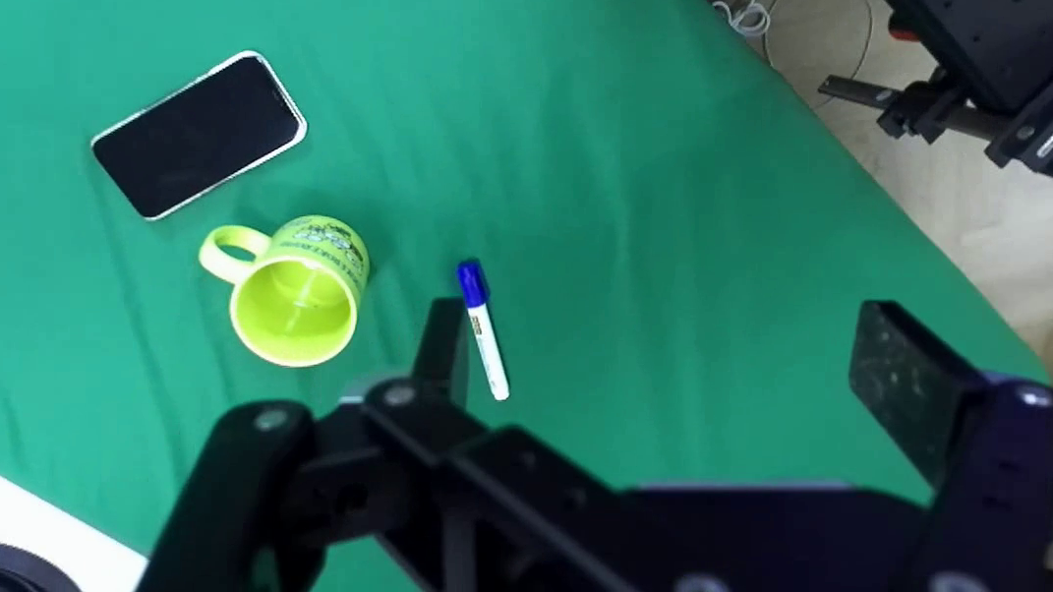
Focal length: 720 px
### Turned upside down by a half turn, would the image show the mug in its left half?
no

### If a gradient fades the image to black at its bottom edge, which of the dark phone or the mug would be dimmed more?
the mug

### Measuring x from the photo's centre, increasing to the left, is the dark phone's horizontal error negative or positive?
positive

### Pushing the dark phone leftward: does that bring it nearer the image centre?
no

